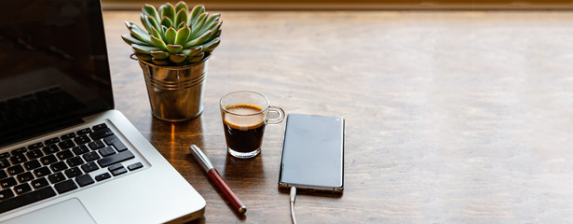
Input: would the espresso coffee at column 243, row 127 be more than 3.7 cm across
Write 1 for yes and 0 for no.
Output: 1
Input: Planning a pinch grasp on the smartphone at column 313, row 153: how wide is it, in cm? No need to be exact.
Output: roughly 8 cm
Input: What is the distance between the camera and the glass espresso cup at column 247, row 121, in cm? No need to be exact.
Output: roughly 110 cm
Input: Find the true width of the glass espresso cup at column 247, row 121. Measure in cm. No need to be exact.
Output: roughly 8 cm
